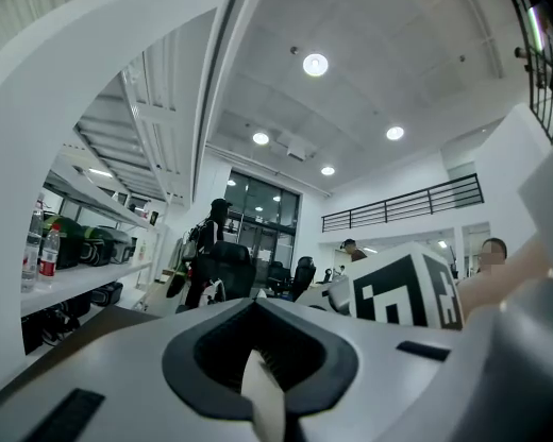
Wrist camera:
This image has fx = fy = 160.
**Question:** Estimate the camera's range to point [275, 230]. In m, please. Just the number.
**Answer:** 6.74

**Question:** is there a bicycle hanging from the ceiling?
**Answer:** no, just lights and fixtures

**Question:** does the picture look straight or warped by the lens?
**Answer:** it looks warped, with the curved, stretched look of a wide-angle lens.

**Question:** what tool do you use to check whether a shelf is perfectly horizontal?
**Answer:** a spirit level

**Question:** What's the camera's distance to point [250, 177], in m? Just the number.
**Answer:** 6.62

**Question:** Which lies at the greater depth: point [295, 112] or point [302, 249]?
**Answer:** point [302, 249]

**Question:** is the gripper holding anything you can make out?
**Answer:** no, i can't make out anything clearly held in the gripper.

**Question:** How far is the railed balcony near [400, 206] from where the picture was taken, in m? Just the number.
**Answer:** 4.74

